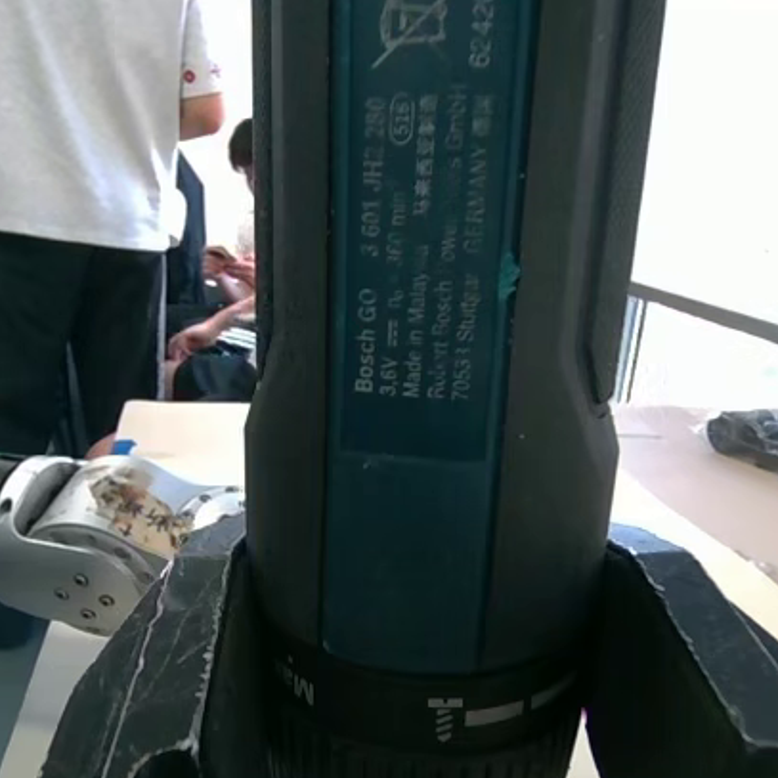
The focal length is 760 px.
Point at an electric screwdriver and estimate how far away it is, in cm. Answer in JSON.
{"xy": [432, 446], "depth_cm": 6.4}
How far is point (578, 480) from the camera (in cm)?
6.8
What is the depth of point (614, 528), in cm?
8.4
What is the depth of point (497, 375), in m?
0.06
